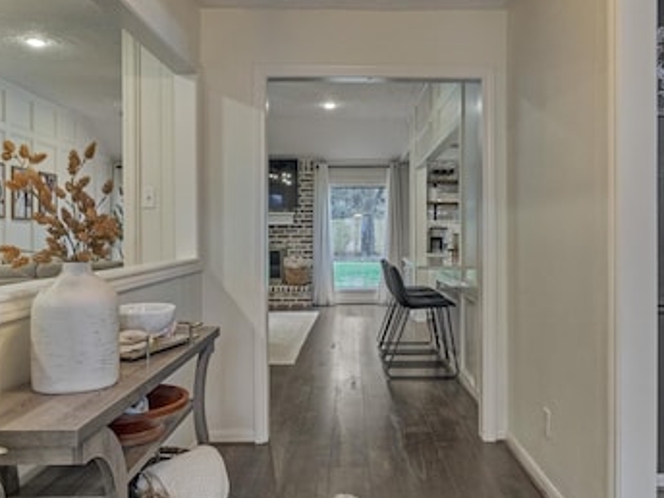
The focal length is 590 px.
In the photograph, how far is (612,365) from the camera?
1.90m

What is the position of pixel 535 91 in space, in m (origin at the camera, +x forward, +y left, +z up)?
(2.71, -0.95, 0.73)

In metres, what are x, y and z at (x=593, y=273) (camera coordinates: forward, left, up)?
(2.06, -0.93, -0.08)

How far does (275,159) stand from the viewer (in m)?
9.69

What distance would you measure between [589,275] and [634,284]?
0.25 m

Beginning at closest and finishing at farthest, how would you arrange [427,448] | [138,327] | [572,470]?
[138,327]
[572,470]
[427,448]

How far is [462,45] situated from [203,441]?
240 centimetres

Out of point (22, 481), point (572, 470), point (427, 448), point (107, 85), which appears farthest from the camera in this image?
point (107, 85)

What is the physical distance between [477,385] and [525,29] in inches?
82.5

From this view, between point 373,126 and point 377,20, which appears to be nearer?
point 377,20

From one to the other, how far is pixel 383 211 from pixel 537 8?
7.37 meters

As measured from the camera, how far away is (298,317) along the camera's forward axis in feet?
26.3

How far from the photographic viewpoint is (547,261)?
2572 mm

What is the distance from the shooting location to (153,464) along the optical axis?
6.61 ft

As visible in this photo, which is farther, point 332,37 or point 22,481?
point 332,37

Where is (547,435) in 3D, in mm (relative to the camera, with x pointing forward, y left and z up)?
(2568, -945, -813)

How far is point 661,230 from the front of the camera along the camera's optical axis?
269 centimetres

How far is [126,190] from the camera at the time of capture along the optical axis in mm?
3222

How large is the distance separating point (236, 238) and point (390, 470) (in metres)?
1.44

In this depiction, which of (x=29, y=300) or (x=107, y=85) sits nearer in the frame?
(x=29, y=300)

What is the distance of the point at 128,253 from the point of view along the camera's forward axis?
3259 millimetres

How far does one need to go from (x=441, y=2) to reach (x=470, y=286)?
1.89 metres

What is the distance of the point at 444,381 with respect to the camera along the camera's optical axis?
456 centimetres
